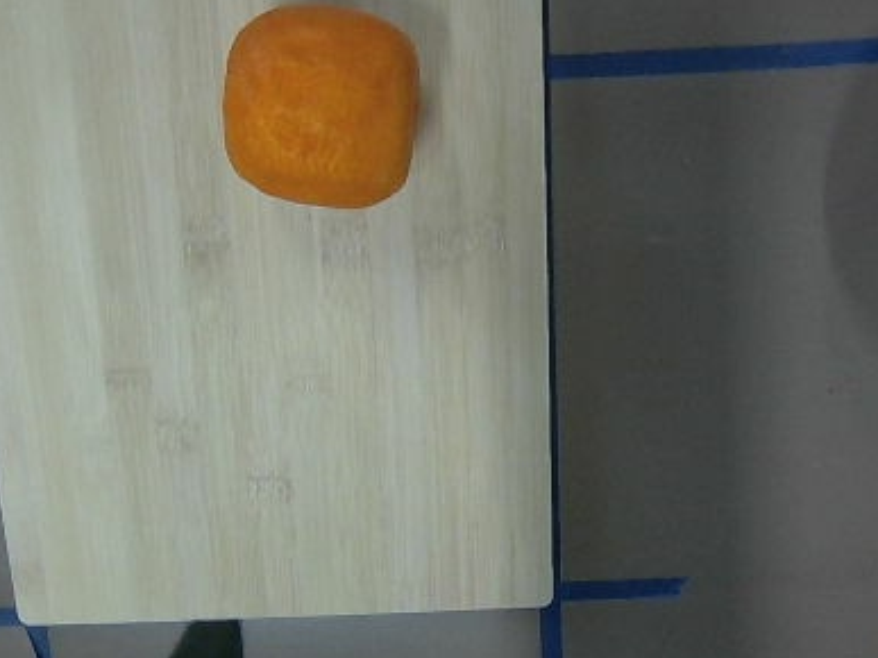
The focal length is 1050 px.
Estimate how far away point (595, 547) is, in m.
0.488
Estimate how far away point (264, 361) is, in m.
0.453
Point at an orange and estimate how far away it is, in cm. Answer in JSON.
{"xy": [318, 103], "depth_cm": 35.6}
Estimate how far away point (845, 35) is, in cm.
43.1
